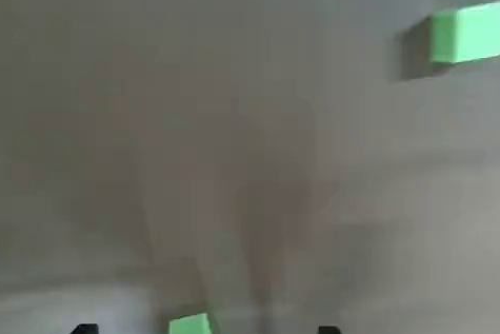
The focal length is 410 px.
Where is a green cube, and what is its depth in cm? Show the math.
Position in the image: (468, 32)
Edges: (468, 6), (475, 59)
Span in the image = sqrt((475 - 468)^2 + (59 - 6)^2) = 53 px
Actual span ≈ 2.1 cm
Distance = focal length * actual span / span in the image = 410 * 2.1 / 53 = 16.2 cm
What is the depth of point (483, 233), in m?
0.212
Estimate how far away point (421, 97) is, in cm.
18.5
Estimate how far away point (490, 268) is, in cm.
22.0
